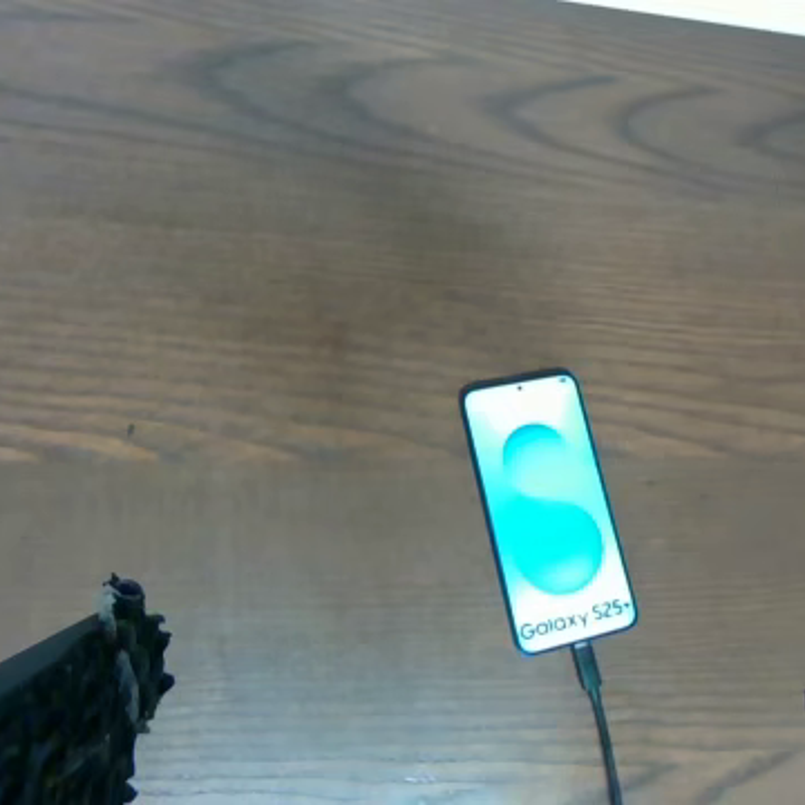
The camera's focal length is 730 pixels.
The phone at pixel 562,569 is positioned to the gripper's right.
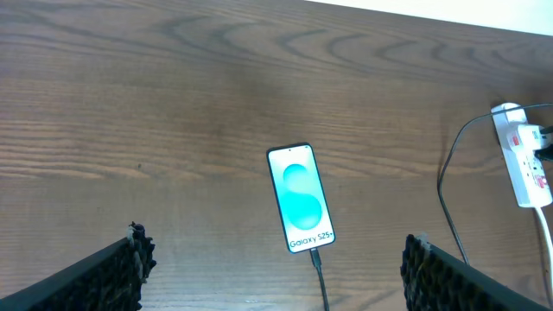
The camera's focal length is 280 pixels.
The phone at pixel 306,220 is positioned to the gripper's right.
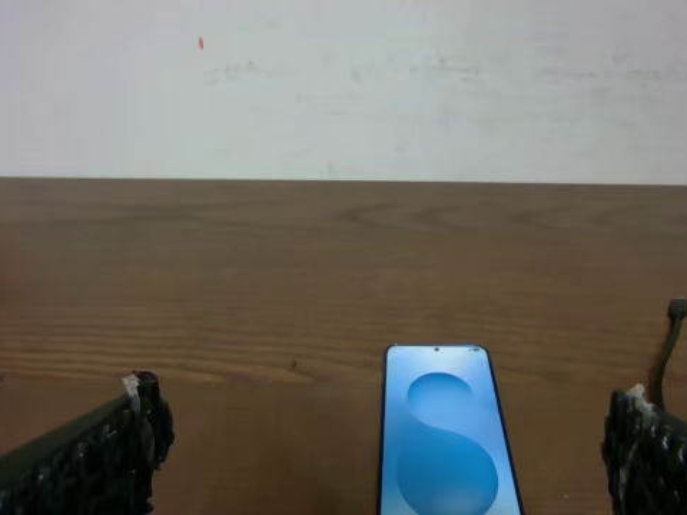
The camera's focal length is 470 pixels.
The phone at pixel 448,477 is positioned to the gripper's right.
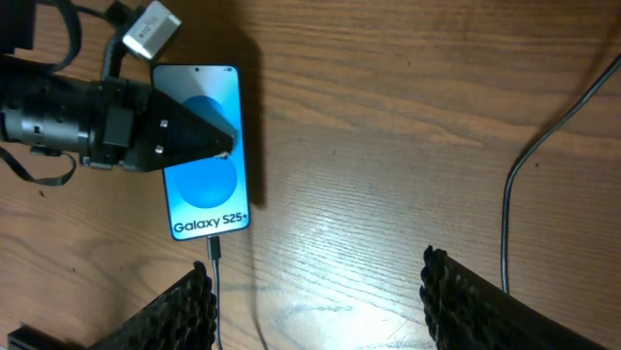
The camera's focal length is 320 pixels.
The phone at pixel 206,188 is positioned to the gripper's left.
